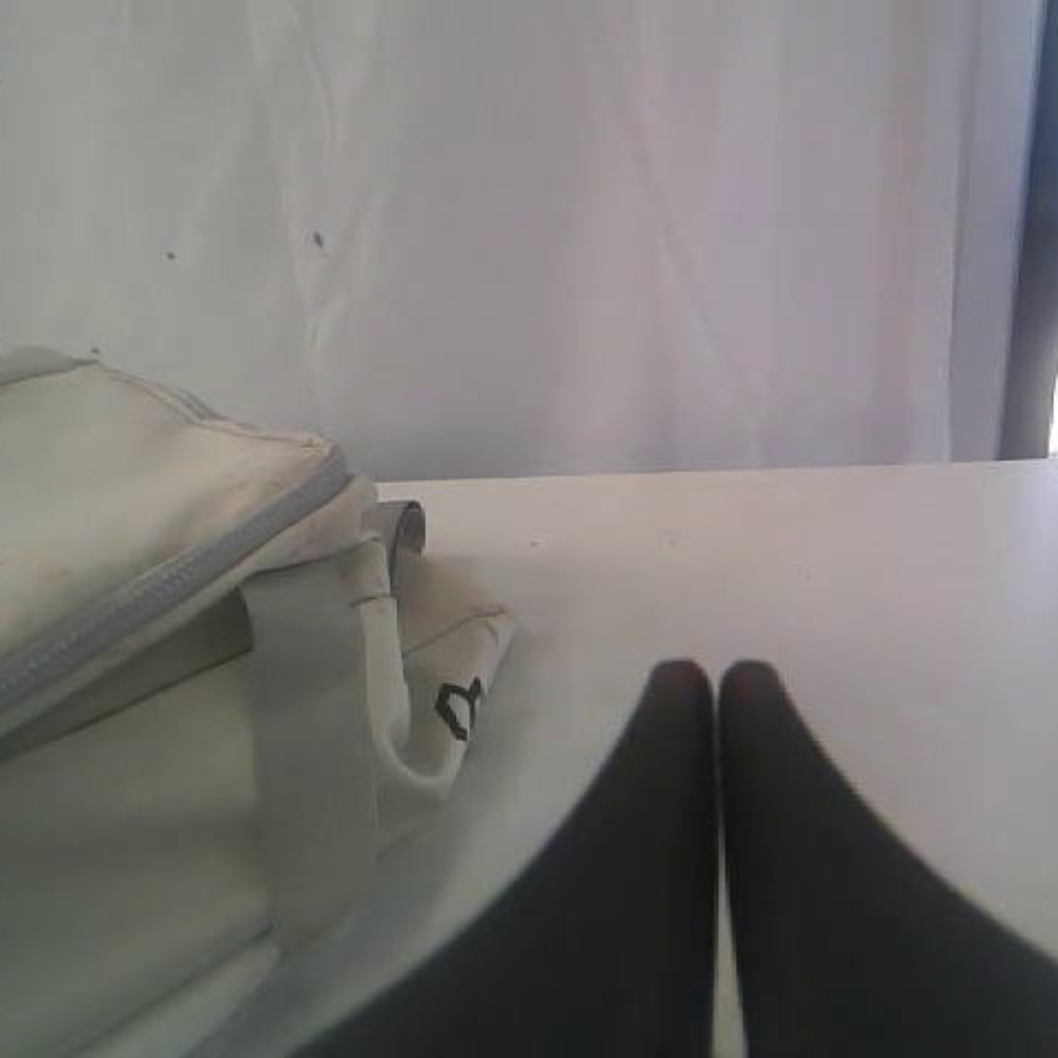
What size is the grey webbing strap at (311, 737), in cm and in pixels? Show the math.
True span ≈ 12.8 cm
Edge pixels: (299, 567), (326, 925)
Apparent span = √((326 − 299)² + (925 − 567)²) = 359 px
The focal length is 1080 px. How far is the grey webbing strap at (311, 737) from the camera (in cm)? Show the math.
Depth = focal length × true span ÷ apparent span = 1080 × 12.8 ÷ 359 = 38.5 cm
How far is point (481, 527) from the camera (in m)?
0.689
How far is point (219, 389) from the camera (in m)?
0.771
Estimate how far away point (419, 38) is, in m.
0.692
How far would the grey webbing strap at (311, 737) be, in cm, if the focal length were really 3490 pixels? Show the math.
Depth = focal length × true span ÷ apparent span = 3490 × 12.8 ÷ 359 = 124.4 cm
